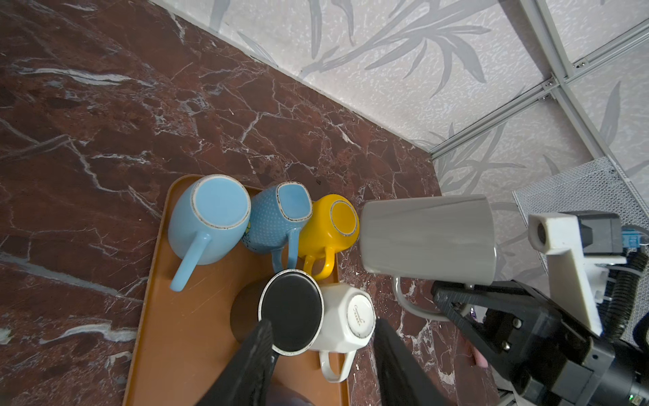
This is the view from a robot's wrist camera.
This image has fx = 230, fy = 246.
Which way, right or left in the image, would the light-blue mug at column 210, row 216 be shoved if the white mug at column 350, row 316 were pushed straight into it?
left
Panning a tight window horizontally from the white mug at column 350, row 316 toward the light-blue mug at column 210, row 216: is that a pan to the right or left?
left
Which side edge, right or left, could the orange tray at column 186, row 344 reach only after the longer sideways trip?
right
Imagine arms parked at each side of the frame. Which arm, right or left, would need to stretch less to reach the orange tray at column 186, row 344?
left
